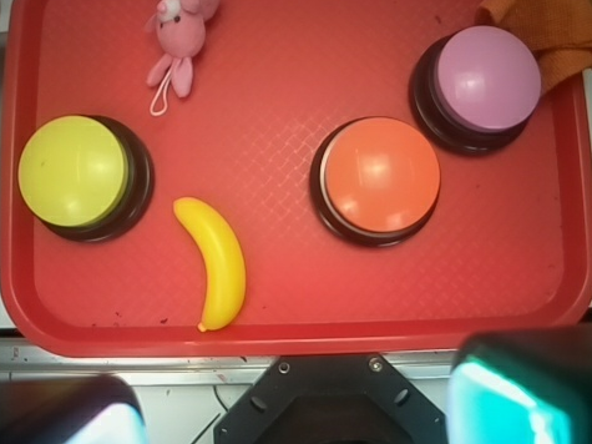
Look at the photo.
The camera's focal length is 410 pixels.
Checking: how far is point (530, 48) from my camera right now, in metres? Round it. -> 0.28
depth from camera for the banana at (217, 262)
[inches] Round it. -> 10
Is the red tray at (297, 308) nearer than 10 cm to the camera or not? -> No
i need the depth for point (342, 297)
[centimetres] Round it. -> 28
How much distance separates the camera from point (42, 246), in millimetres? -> 280
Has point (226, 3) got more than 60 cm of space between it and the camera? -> No
